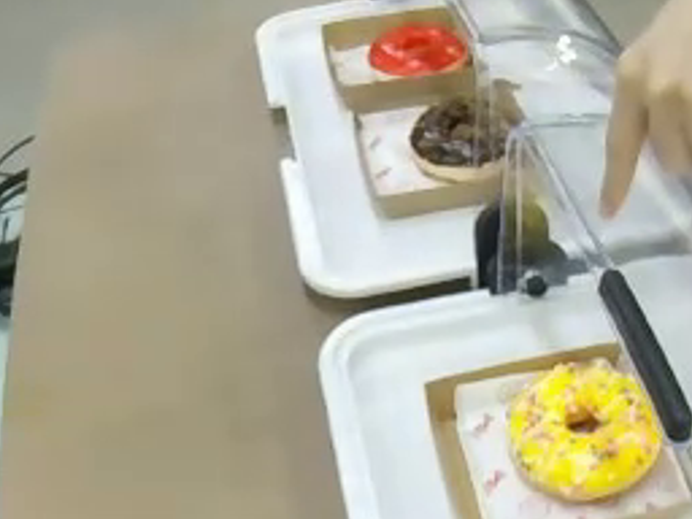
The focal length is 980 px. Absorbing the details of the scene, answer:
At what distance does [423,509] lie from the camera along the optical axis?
0.586m

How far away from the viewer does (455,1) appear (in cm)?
70.5

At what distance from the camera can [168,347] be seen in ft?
2.384

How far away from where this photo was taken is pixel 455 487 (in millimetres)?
593

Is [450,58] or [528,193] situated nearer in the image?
[528,193]

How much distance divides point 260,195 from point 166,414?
0.244 m

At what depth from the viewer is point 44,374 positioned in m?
0.725

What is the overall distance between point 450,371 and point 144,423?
0.218 meters

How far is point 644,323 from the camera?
0.417 m

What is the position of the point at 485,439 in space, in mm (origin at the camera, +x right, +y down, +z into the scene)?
(91, 115, 619)

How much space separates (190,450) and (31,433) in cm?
12.9

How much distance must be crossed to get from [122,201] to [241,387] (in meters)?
0.269

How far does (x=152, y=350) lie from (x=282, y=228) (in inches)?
6.15

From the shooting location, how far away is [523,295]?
687mm

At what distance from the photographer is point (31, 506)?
63.1cm

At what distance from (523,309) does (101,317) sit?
33.0 centimetres

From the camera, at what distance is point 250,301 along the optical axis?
0.751m

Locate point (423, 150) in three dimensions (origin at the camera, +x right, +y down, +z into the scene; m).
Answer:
(0.065, -0.094, 0.830)

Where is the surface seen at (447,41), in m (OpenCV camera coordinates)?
(0.100, -0.216, 0.948)
